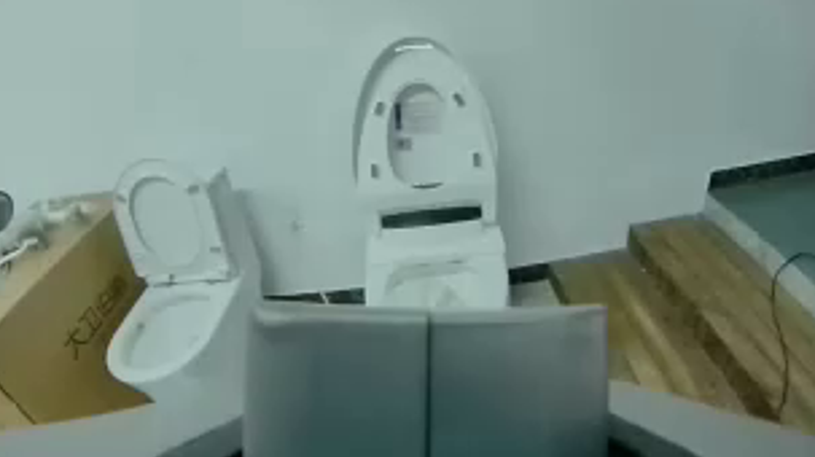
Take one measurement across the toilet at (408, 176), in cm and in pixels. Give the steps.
True size: about 40.4 cm
Edges: (355, 180), (495, 170)
Size in pixels = sqrt((495 - 355)^2 + (180 - 170)^2) = 140 px
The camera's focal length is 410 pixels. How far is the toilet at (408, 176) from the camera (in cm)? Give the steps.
Distance from the camera = focal length * true size / size in pixels = 410 * 40.4 / 140 = 118.3 cm
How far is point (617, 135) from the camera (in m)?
1.391
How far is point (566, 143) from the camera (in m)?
1.393
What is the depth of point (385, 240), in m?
1.216
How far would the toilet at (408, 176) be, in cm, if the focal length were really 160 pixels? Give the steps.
Distance from the camera = focal length * true size / size in pixels = 160 * 40.4 / 140 = 46.2 cm
